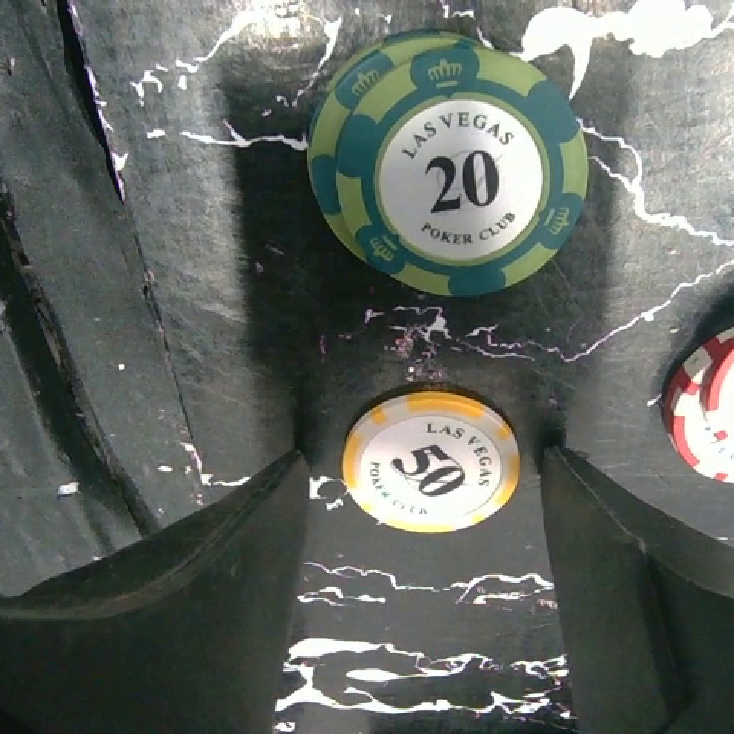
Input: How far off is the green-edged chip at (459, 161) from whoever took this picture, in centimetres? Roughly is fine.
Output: I'd estimate 10 cm.
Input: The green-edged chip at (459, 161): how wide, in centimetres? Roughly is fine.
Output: About 4 cm.
